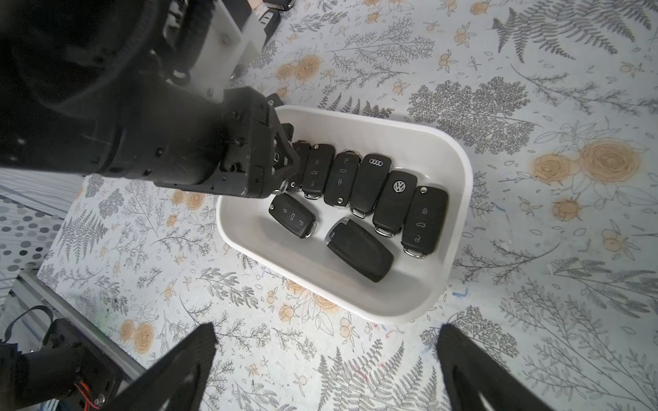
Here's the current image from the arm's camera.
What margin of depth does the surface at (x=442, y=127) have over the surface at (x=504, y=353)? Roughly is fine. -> 3in
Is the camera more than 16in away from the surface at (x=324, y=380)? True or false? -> false
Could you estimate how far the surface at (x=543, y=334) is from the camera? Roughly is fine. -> 8in
